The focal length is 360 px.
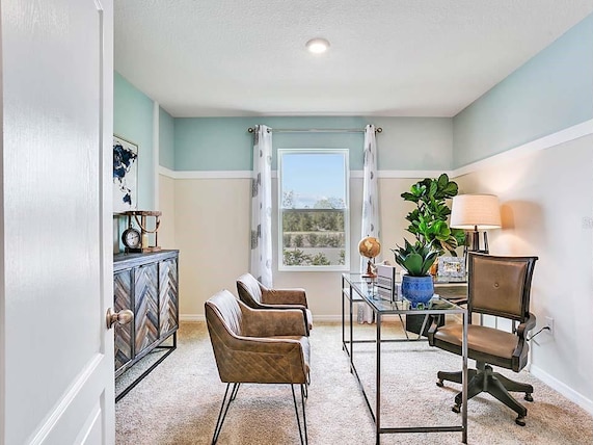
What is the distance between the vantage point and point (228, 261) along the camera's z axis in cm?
453

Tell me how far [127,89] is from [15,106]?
3.22 meters

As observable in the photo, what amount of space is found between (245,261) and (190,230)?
0.79 metres

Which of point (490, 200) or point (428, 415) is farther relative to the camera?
point (490, 200)

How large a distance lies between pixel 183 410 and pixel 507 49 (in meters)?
3.54

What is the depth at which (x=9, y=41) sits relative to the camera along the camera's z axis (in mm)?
540

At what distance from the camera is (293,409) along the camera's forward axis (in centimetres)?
239

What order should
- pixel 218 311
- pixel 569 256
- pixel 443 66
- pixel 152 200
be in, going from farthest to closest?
pixel 152 200, pixel 443 66, pixel 569 256, pixel 218 311

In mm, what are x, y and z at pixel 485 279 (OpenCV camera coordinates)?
(1422, 425, 2646)

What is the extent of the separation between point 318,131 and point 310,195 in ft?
2.65

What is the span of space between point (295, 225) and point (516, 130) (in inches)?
101

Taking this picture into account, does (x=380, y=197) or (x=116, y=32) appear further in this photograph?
(x=380, y=197)

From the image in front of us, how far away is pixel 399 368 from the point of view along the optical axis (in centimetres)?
302

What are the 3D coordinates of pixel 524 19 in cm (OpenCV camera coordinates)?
(151, -134, 231)

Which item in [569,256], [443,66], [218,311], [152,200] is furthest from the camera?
[152,200]

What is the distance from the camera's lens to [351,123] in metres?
4.47

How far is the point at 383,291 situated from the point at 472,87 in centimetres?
237

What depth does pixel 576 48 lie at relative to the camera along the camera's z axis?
2.38m

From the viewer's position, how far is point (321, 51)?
2759mm

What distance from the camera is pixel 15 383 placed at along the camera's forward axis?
557 millimetres

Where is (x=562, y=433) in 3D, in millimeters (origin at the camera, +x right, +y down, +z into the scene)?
(1582, 1251, 2078)

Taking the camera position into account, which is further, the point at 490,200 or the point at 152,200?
the point at 152,200

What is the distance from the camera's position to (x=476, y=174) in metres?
3.84
